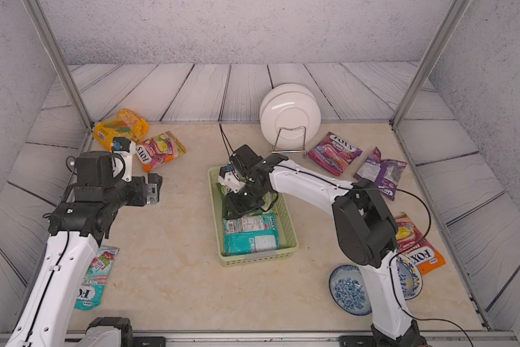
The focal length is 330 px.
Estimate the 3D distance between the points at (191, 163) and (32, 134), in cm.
48.2
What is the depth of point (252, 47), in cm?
103.4
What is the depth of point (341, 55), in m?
1.05
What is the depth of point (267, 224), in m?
0.93
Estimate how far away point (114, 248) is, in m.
0.91
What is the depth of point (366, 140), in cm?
120.3
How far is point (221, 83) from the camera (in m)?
1.14
